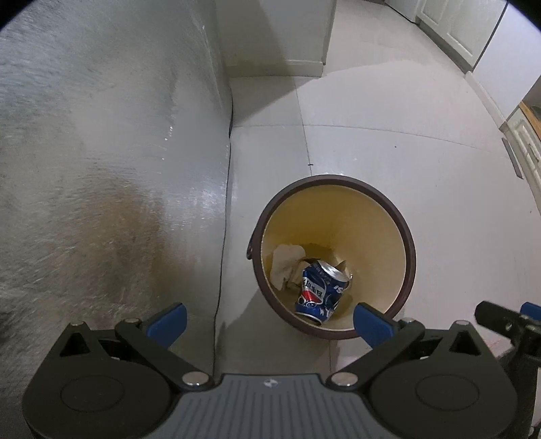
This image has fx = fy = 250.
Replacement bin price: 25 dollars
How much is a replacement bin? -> 25 dollars
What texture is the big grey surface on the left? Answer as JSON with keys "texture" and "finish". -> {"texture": "finely mottled", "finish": "shiny"}
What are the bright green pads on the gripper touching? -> The gripper's pads are blue, not green, and they aren't touching anything.
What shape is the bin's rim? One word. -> Round
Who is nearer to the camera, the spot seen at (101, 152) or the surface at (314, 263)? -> The spot seen at (101, 152).
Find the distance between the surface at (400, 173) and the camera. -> Roughly 699mm.
